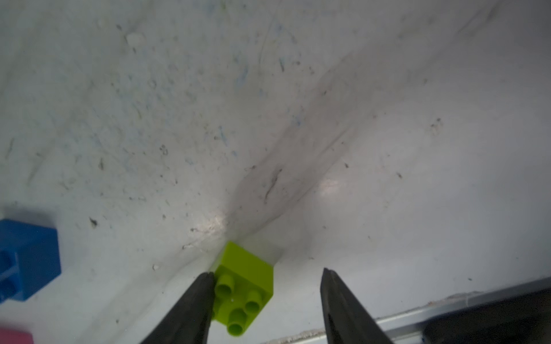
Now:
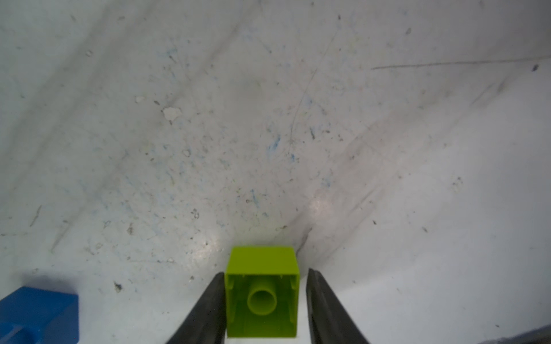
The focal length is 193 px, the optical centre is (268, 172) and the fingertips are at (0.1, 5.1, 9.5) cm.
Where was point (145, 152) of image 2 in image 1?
[111, 82]
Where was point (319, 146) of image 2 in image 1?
[289, 79]
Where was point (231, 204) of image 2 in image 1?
[199, 141]
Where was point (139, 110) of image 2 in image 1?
[101, 35]
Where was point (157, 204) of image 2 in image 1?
[126, 139]
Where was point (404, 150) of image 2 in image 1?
[380, 85]
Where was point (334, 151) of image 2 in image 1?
[305, 86]
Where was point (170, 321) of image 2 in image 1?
[145, 258]
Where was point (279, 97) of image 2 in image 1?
[246, 22]
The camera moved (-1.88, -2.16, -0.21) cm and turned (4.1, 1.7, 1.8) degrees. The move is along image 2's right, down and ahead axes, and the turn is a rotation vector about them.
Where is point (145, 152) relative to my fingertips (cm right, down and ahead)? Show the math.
Match in image 1: (111, 82)
Lens distortion: small, but non-square pixels can throw off triangulation
Depth ≈ 9.3 cm
Right of the camera = (x − centre x) × depth ÷ focal length = (145 − 268) × 9.3 ÷ 193 = -5.9 cm
Down from the camera = (y − centre y) × depth ÷ focal length = (152 − 172) × 9.3 ÷ 193 = -1.0 cm
Offset = (right, down, depth) − fingertips = (-5.9, -1.0, 9.3) − (0.1, 5.1, 9.5) = (-6.0, -6.1, -0.2) cm
Would the fingertips close on that exact spot? no
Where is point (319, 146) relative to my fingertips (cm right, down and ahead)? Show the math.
Match in image 1: (289, 79)
Lens distortion: small, but non-square pixels can throw off triangulation
Depth ≈ 9.2 cm
Right of the camera ≈ 2.5 cm
Down from the camera ≈ -1.1 cm
Offset = (right, down, depth) − fingertips = (2.5, -1.1, 9.2) − (0.1, 5.1, 9.5) = (2.4, -6.2, -0.3) cm
Would the fingertips close on that exact spot? no
